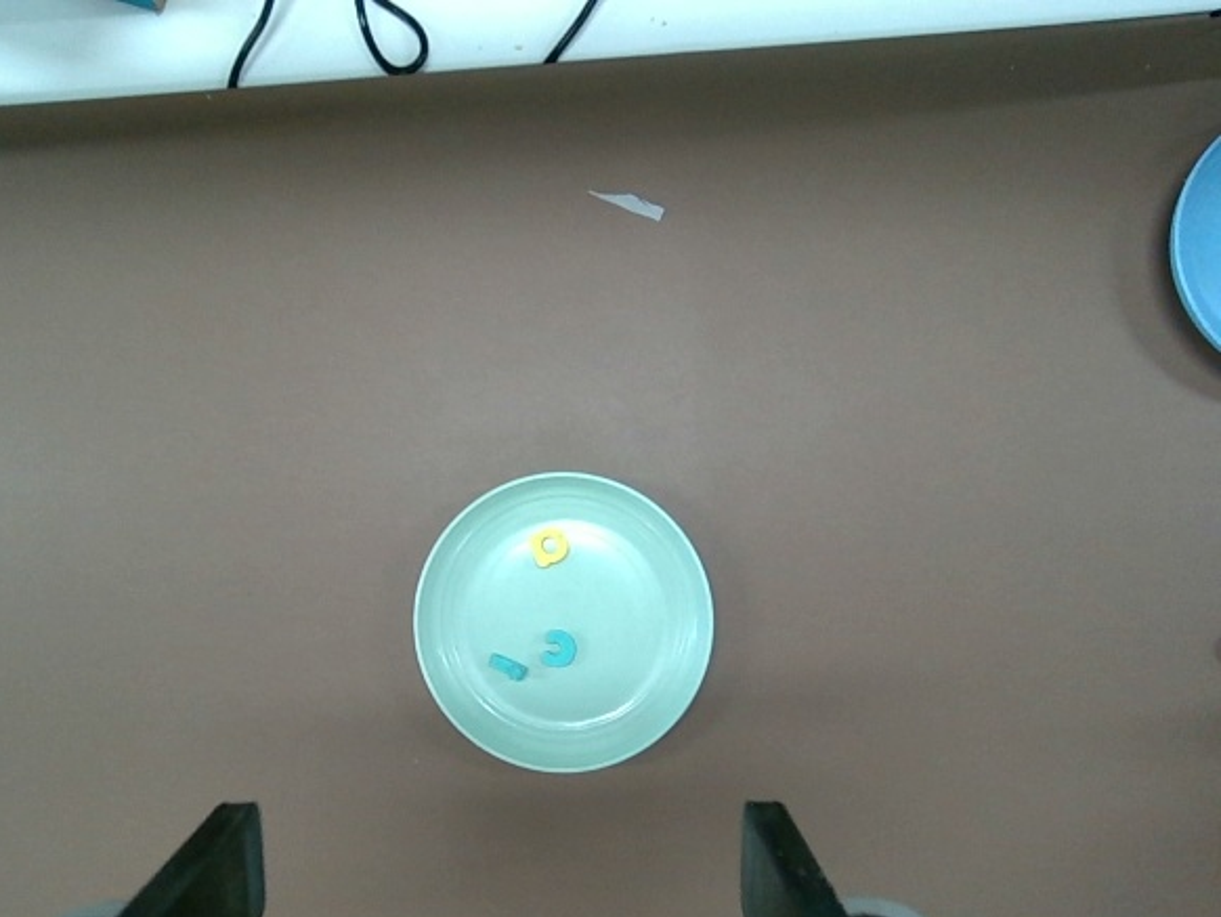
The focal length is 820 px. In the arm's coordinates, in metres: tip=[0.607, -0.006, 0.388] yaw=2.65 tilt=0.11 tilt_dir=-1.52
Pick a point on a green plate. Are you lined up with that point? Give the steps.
Green plate: at (561, 599)
Where the gripper would land: (575, 606)
Error right in the image: about -0.010 m
Error up in the image: about 0.005 m
Image right, in the arm's axes = (cos(yaw), sin(yaw)) = (cos(2.65), sin(2.65)) = (-0.882, 0.472)
Image up, in the arm's axes = (-sin(yaw), cos(yaw)) = (-0.472, -0.882)
Move = error right * image right + error up * image up = -0.010 * (-0.882, 0.472) + 0.005 * (-0.472, -0.882) = (0.006, -0.009) m
Target = tip + move = (0.607, -0.006) + (0.006, -0.009) = (0.613, -0.015) m
Distance to move = sqrt(0.006^2 + (-0.009)^2) = 0.011 m
Lined up (within 0.02 m)? 0.011 < 0.02, so yes
